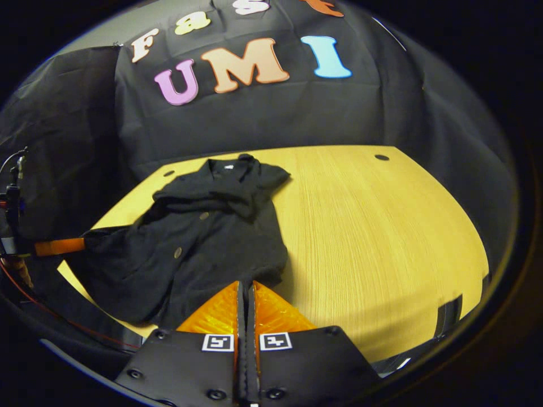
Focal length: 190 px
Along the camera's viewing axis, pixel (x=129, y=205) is 0.487 metres out.
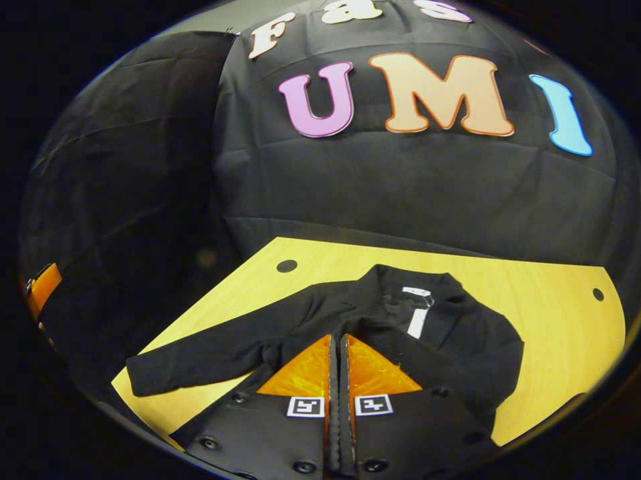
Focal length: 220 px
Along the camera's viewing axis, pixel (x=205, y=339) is 0.320 metres out.
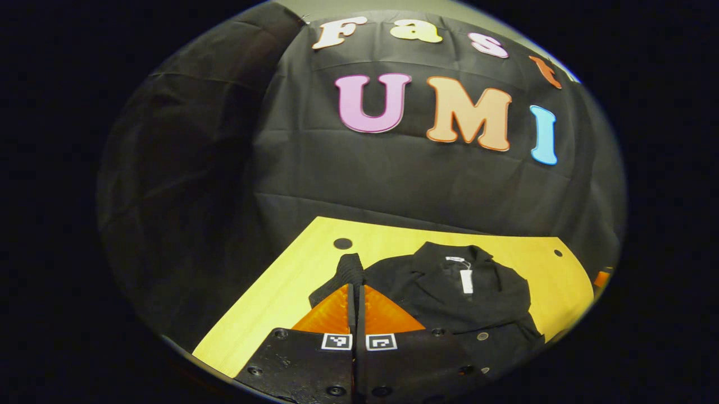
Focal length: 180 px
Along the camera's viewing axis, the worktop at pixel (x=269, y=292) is 0.274 metres out.
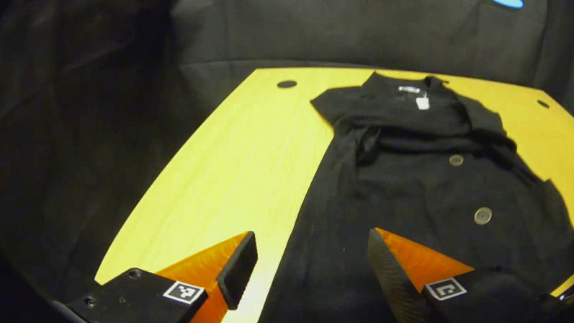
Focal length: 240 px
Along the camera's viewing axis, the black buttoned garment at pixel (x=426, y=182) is 0.237 metres out.
